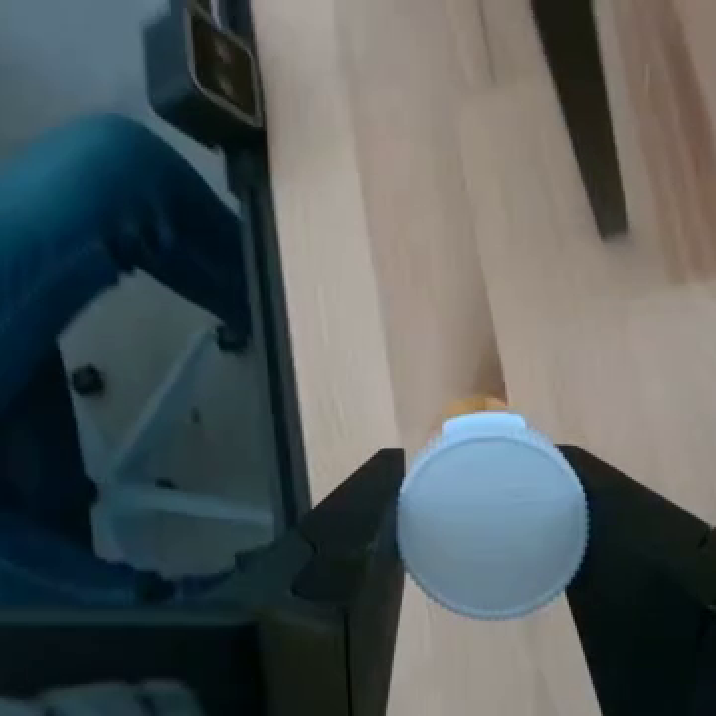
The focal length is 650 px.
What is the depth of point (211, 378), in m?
1.238
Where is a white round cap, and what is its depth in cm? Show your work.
Location: (492, 520)
Opposite edges: (433, 599), (550, 440)
Size in pixels = √((550 - 433)² + (599 - 440)²) = 197 px
Actual size ≈ 2.5 cm
Distance = focal length · actual size / size in pixels = 650 · 2.5 / 197 = 8.2 cm
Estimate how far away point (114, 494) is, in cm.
112.8
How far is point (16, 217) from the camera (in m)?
0.596
